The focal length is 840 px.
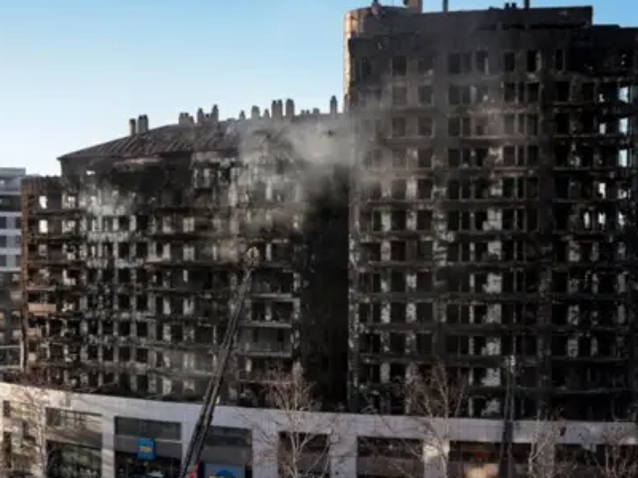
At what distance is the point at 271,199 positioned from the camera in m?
68.3

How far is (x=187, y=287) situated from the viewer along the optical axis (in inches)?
2790

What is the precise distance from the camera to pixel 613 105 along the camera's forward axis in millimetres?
61306

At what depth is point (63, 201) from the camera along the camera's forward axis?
78446 millimetres

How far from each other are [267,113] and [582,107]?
2990cm

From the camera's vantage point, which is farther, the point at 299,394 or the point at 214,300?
the point at 214,300

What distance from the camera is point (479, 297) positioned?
61.7 m

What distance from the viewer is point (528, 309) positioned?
2422 inches

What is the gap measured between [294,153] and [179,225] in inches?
472

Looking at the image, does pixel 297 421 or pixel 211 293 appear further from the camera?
pixel 211 293

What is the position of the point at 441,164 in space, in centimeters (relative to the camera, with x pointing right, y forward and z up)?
(896, 6268, 545)

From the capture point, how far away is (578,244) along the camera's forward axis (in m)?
61.5

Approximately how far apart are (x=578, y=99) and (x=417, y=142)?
11768mm

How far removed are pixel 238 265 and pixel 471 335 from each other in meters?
19.5

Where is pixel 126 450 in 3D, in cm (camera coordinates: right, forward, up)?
(-1528, 6635, -1681)

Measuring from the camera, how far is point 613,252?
6152 centimetres

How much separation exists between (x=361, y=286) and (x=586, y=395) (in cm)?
1788

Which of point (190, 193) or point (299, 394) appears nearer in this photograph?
point (299, 394)

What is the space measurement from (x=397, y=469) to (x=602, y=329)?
17.7 m

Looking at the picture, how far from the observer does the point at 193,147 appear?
7418 cm

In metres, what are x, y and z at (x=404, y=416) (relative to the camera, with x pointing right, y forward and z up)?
(5.93, 58.89, -12.38)
